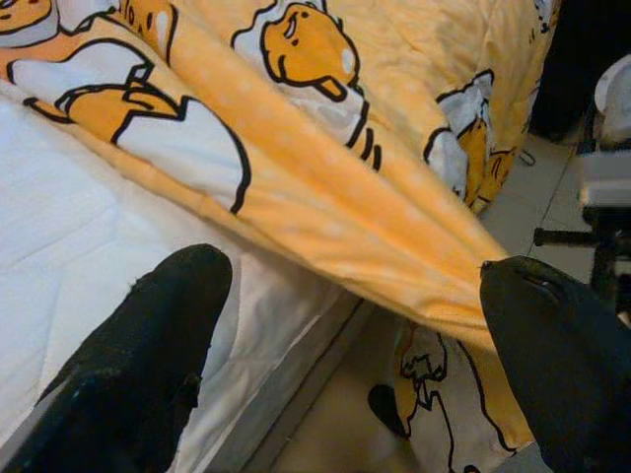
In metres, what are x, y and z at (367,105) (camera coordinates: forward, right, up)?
(0.360, 0.042, 0.117)

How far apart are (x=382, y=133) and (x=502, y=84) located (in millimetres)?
362

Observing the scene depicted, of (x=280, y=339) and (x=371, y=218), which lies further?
(x=280, y=339)

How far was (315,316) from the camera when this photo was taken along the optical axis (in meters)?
0.39

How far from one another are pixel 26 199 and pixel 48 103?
0.09 m

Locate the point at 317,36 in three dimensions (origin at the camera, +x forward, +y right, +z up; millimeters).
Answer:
(419, -2, 209)

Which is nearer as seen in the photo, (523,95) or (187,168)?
(187,168)

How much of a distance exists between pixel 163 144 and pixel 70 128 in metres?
0.09

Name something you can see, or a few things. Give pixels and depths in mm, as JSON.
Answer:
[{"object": "blanket", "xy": [325, 197], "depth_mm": 289}]

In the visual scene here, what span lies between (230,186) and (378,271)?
0.12 metres

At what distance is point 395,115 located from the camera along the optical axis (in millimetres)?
393

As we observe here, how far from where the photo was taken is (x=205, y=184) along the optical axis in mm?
285

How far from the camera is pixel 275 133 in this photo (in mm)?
310

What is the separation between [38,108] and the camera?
13.12 inches

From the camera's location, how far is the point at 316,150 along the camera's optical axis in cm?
30.2

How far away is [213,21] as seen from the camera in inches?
16.31

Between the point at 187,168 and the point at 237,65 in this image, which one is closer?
the point at 187,168

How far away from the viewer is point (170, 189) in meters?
0.29
